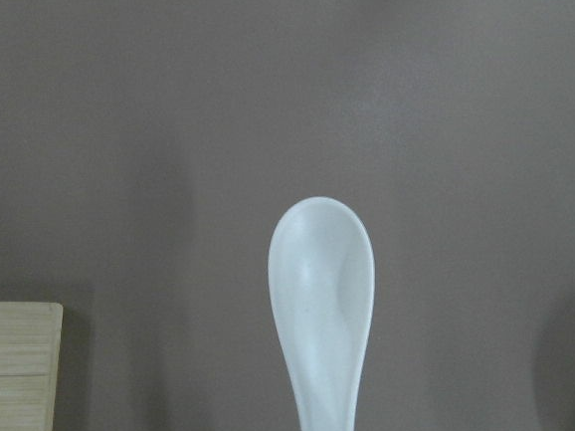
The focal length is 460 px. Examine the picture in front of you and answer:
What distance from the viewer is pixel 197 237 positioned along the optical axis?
25.7cm

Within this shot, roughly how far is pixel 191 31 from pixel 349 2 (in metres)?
0.107

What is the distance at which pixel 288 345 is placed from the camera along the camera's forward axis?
6.33 inches

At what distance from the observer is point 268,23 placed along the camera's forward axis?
294 mm

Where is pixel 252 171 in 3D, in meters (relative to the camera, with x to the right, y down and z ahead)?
(-0.021, -0.026, 0.271)

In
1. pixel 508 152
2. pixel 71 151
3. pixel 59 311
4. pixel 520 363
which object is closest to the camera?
pixel 59 311

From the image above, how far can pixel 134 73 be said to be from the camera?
0.887ft

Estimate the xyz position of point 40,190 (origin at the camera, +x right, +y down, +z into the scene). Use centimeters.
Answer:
(-13.1, -1.3, 24.7)

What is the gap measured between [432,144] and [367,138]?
1.73 inches

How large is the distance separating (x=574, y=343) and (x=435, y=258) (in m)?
0.106

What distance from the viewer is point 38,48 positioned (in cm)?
26.3

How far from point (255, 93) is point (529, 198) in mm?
191

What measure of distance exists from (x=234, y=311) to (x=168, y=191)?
0.076 m

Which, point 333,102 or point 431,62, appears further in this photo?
point 431,62

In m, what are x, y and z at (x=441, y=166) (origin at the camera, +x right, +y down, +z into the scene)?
(0.098, -0.031, 0.296)

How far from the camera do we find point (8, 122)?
0.251 m

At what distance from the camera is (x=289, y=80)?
28.8 cm

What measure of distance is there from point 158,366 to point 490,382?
19.1cm

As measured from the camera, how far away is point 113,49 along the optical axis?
271mm

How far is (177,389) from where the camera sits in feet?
0.782

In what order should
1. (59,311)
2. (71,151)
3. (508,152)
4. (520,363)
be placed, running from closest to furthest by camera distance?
(59,311) → (71,151) → (520,363) → (508,152)

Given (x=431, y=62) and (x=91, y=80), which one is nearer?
(x=91, y=80)

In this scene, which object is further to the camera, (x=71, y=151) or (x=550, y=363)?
(x=550, y=363)
